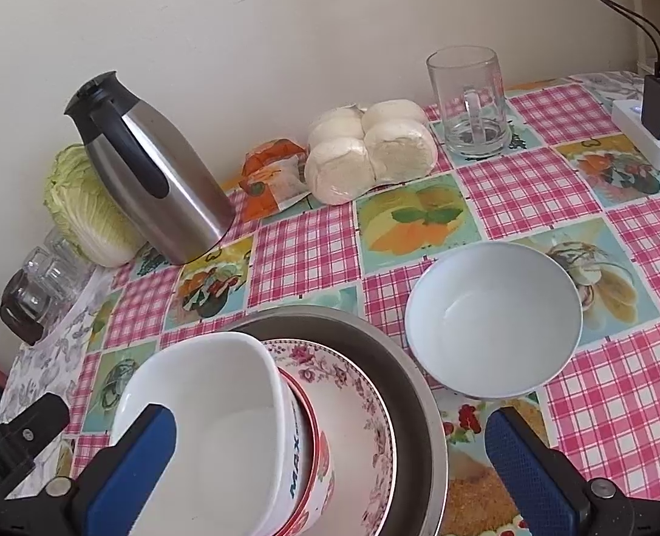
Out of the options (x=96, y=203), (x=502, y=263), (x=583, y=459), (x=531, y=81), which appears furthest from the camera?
(x=531, y=81)

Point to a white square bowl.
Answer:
(223, 405)

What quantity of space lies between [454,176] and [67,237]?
55.2 centimetres

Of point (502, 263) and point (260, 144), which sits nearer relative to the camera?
point (502, 263)

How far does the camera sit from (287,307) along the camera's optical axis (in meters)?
0.27

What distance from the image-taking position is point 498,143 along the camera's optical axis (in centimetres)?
37.8

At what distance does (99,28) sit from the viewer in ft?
1.33

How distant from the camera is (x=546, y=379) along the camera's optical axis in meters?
0.17

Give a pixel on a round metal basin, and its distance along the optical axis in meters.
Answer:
(421, 417), 0.180 meters

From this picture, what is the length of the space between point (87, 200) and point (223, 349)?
1.377 feet

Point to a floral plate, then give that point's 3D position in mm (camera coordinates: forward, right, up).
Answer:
(357, 417), at (214, 17, -91)

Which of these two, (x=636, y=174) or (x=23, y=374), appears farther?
(x=23, y=374)

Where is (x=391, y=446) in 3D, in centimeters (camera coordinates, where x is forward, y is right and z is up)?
(17.5, 3.2, -9.2)

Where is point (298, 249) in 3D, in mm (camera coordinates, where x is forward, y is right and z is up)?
(398, -34, 20)

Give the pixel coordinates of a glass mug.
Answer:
[472, 107]

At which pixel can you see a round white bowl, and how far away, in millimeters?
[493,320], 236 millimeters

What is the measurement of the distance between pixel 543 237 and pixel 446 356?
0.15m

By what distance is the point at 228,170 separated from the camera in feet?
2.03

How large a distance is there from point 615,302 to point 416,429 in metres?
0.19

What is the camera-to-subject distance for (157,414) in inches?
3.76

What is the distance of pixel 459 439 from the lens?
216 millimetres

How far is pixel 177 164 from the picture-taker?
16.48 inches
